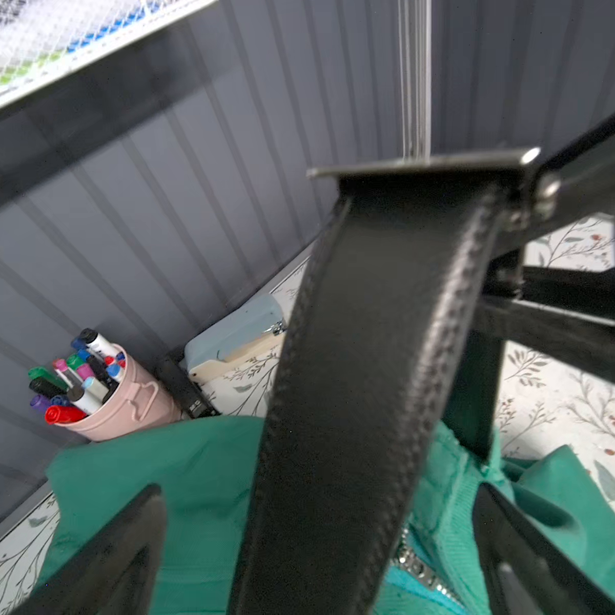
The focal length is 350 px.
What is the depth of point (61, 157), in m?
0.340
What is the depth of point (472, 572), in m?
0.136
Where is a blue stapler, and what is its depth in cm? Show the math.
Position in the image: (248, 334)
Opposite edges: (182, 362), (282, 314)
Apparent size = √((282 - 182)² + (362 - 314)²) = 111 px
Actual size ≈ 14.6 cm
Distance = focal length × actual size / apparent size = 350 × 14.6 / 111 = 46.0 cm
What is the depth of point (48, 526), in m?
0.410
